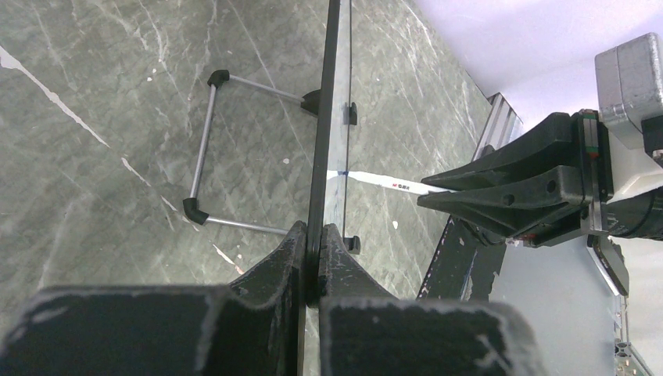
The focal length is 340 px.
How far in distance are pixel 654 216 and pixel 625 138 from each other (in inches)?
3.63

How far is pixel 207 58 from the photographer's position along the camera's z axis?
0.339 m

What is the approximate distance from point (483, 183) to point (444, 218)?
0.237 meters

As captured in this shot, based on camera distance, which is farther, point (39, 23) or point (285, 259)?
point (39, 23)

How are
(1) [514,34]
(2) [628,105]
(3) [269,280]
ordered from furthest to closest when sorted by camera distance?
(1) [514,34], (2) [628,105], (3) [269,280]

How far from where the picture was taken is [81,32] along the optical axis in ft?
0.909

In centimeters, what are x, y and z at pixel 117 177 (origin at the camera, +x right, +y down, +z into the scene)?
(-16.5, -1.0, 26.0)

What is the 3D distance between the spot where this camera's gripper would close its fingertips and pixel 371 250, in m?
0.247

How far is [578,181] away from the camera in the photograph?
7.72 inches

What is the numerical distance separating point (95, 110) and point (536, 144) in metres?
0.326

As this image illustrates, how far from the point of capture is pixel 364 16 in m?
0.526

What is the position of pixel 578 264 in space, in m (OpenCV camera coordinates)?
(0.516, 0.154, 0.695)

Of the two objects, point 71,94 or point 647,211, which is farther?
point 71,94

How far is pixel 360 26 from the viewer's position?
50.9 cm

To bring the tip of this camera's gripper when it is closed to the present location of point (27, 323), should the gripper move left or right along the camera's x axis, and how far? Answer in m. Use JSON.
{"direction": "left", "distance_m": 0.024}

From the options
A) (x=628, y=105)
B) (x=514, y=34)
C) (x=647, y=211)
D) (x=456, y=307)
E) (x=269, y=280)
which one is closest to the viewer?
(x=456, y=307)

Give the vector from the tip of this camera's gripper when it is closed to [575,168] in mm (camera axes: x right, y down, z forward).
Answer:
(151, -30, 49)

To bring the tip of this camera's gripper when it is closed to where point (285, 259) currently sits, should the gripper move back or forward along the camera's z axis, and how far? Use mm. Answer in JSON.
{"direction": "back", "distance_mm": 49}

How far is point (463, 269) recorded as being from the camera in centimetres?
46.7

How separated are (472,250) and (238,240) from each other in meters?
0.349

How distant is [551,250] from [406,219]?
1.309 feet

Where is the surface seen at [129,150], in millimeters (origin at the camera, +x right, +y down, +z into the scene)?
(-163, -32, 270)

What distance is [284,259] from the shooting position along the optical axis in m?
0.100

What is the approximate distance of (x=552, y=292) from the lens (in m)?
0.594

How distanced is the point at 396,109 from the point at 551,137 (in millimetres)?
305

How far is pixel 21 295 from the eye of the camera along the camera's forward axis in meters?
0.209
